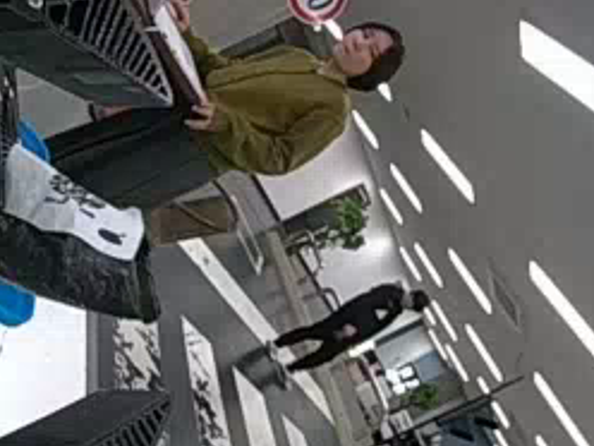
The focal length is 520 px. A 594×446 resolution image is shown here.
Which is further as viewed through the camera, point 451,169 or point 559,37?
point 451,169

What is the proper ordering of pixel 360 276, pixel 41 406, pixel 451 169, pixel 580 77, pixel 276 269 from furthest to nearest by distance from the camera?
pixel 360 276 → pixel 276 269 → pixel 451 169 → pixel 580 77 → pixel 41 406

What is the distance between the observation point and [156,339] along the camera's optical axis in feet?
9.585

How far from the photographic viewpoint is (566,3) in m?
2.689

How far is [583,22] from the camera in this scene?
262.1cm

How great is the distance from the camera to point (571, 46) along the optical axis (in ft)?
8.829

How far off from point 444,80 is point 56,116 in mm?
3393

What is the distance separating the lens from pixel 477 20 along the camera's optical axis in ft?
12.447

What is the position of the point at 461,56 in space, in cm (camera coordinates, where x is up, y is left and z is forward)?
(141.2, -139.3, 431.9)

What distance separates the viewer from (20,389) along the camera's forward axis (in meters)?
0.583

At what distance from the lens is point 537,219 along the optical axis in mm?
4195

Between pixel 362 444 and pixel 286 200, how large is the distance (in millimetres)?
4470

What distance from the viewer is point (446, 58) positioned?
464.7 cm

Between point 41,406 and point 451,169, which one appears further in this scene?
point 451,169

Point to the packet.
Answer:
(41, 257)

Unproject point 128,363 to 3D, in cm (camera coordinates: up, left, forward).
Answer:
(-65.3, 77.3, 248.8)

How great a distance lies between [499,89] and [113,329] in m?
3.177

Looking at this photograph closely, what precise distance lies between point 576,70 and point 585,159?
0.678 m
